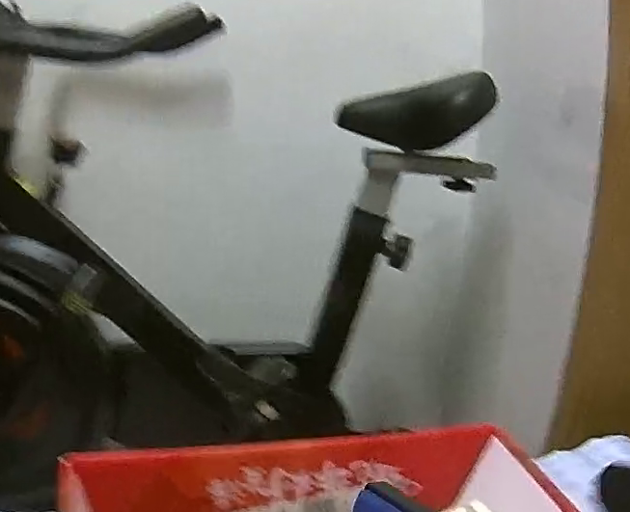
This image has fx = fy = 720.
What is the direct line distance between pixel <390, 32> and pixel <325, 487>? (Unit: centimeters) Approximately 101.2 cm.
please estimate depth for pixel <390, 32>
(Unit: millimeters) That's 1298 mm.
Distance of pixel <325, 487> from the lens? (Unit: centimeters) It's 47.1 cm away.
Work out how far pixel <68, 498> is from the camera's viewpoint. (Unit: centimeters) That's 37.1 cm.
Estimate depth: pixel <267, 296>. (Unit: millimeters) It's roughly 1395 mm from the lens.
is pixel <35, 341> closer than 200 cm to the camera Yes
